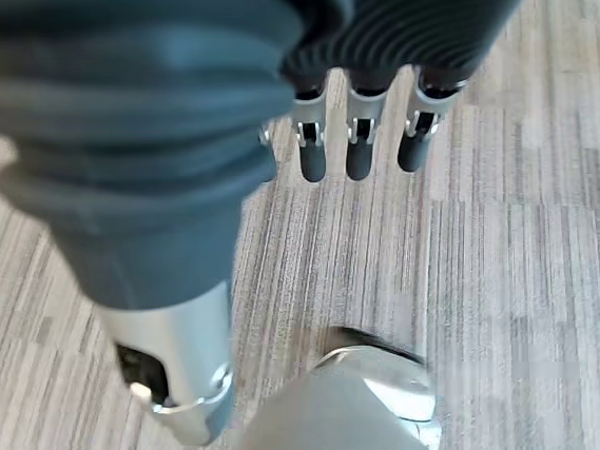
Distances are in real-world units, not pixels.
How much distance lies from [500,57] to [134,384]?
851 millimetres

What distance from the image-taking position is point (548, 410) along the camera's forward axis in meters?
0.492

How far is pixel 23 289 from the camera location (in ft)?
2.505

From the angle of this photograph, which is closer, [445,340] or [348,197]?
[445,340]

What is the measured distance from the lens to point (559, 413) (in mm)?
488

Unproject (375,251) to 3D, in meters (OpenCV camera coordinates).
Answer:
(0.141, 0.050, 0.613)

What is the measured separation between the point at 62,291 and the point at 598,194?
106.7 centimetres

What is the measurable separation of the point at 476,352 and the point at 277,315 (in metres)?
0.336

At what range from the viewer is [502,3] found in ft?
0.211

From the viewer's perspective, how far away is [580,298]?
0.530 metres

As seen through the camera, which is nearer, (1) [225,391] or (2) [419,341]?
(1) [225,391]

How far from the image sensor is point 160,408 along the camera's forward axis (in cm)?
6.6

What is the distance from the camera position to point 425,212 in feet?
2.034

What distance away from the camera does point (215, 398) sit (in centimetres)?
7.2

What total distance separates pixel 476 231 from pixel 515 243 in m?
0.063

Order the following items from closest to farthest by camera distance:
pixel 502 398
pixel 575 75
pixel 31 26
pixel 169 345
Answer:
pixel 31 26 → pixel 169 345 → pixel 502 398 → pixel 575 75

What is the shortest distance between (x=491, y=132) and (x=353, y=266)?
36.4cm

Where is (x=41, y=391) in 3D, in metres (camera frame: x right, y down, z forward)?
(-0.535, 0.346, 0.667)

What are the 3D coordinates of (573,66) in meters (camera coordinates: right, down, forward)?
(0.522, -0.301, 0.659)

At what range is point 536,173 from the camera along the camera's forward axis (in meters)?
0.606

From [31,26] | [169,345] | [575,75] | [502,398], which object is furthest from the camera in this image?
[575,75]

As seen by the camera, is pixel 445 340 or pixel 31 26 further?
pixel 445 340

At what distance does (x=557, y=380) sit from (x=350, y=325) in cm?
31.8
